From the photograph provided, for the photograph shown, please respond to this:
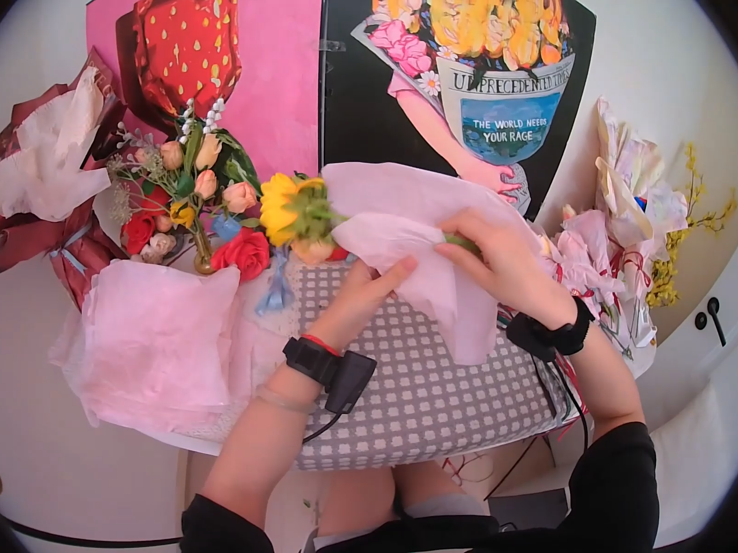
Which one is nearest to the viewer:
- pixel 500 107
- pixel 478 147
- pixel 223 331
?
pixel 223 331

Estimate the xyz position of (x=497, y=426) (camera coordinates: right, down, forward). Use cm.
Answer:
(17.2, 19.9, 31.0)

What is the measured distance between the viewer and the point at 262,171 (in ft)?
1.406

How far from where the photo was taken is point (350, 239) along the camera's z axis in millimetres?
285

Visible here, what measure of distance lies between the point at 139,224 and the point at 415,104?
467 millimetres

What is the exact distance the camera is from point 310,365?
27.7 cm

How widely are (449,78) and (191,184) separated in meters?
0.384

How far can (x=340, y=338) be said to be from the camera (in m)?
0.306

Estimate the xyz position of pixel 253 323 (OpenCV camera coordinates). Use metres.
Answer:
(-0.168, 0.069, 0.388)

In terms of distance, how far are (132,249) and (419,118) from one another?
1.694ft

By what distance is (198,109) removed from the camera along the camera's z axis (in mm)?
323

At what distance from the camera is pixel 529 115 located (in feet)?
1.214

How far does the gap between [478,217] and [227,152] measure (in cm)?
39.6

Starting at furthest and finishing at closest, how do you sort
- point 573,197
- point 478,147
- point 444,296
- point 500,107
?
point 573,197 → point 478,147 → point 500,107 → point 444,296

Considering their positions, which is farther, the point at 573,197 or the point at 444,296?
the point at 573,197

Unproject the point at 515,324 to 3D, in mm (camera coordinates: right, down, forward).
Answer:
(161, 53, 279)

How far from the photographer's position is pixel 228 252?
1.309 feet

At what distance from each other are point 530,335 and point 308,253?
0.259 m

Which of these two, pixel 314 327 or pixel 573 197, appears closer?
pixel 314 327

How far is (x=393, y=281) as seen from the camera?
11.54 inches

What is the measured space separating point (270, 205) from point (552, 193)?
0.557 meters

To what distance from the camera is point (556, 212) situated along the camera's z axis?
0.535 m

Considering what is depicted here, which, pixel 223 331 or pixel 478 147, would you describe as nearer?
pixel 223 331
